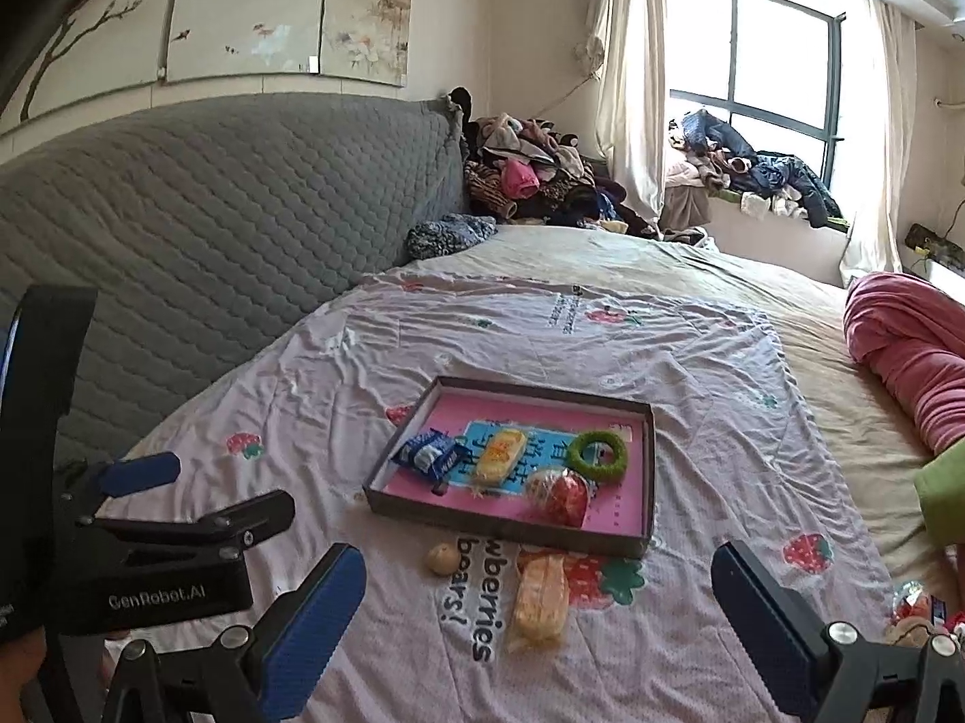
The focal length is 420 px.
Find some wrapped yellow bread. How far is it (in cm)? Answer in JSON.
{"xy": [541, 596], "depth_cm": 33.1}
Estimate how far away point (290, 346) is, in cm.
67.7
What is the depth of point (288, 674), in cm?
6.4
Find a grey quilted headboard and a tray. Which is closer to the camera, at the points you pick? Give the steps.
Grey quilted headboard: pixel (205, 234), depth ≈ 54.7 cm
Tray: pixel (500, 523), depth ≈ 40.1 cm
Comparison: 40.1 < 54.7
Closer to the camera: tray
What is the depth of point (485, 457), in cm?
46.4
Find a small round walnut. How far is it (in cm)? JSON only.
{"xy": [441, 557], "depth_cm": 37.4}
